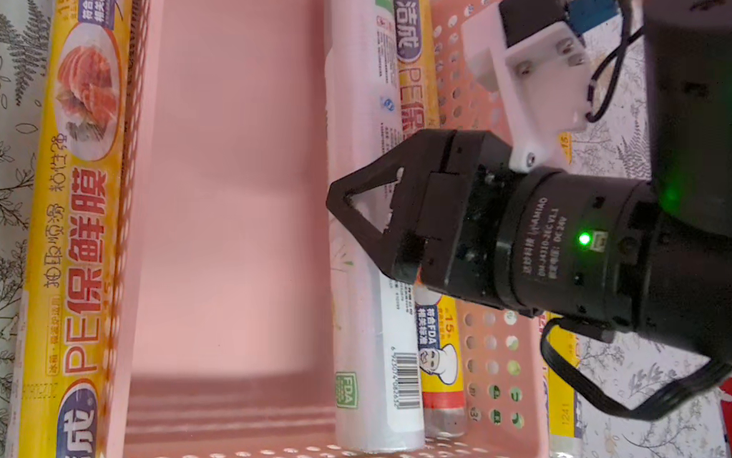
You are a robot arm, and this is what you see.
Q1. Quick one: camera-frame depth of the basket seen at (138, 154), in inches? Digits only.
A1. 7.3

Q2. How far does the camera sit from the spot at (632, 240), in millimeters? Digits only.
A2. 194

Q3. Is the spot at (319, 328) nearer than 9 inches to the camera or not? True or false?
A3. false

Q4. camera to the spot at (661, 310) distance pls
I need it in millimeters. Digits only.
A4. 188

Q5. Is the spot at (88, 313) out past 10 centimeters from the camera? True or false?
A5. true

